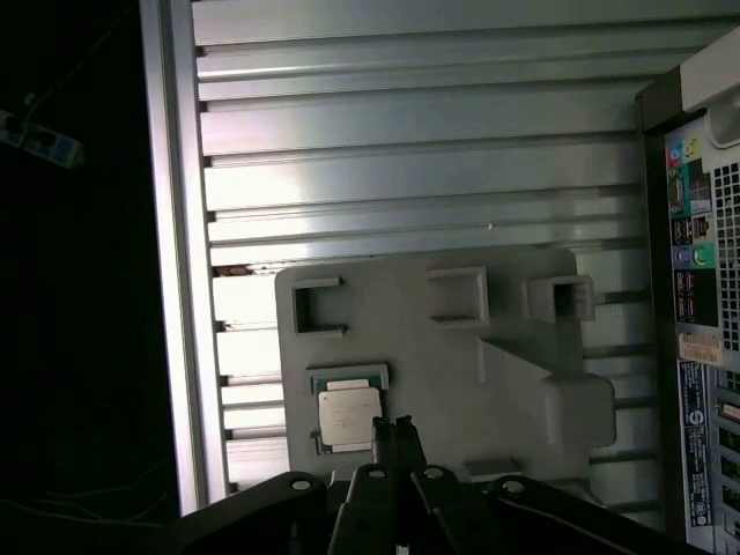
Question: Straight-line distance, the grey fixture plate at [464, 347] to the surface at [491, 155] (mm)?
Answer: approximately 140 mm

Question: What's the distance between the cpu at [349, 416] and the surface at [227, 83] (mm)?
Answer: approximately 253 mm

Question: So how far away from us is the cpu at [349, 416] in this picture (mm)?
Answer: approximately 314 mm

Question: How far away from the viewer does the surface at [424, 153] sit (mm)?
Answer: approximately 331 mm

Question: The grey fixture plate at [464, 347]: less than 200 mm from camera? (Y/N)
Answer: N

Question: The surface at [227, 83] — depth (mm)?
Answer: approximately 329 mm

